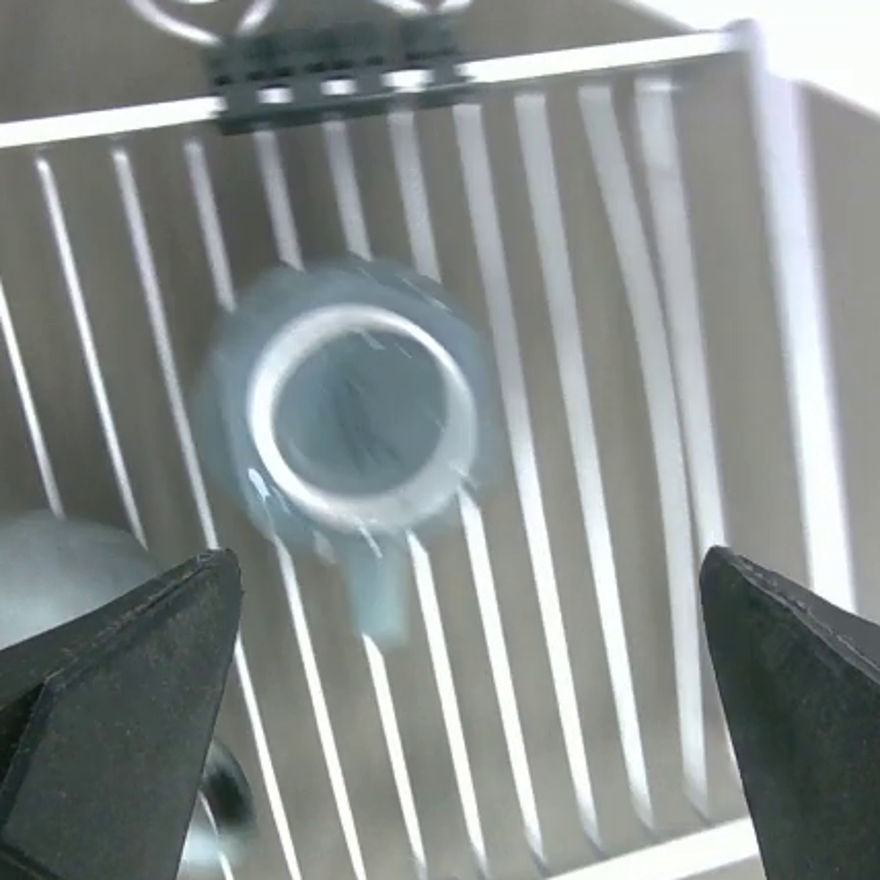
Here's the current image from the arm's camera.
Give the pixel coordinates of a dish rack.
576,64
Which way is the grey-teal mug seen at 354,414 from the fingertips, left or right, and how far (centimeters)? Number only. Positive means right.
-2.5
